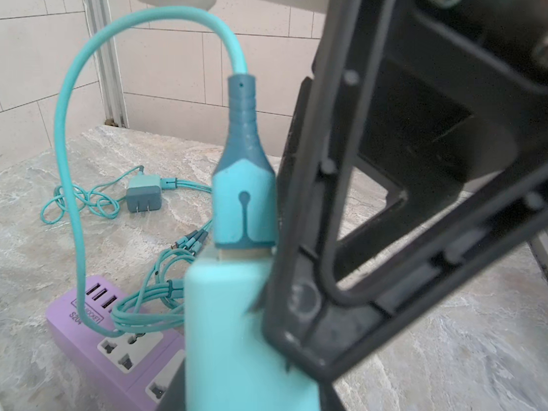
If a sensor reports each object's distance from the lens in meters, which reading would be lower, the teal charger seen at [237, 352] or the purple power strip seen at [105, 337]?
the teal charger
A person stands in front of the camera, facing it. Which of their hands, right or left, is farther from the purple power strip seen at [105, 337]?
left
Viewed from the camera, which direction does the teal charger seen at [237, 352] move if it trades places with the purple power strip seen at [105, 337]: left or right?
left
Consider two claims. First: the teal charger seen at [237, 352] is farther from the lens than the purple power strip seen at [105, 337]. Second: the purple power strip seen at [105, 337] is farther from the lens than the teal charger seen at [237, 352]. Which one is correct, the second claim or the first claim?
the second claim
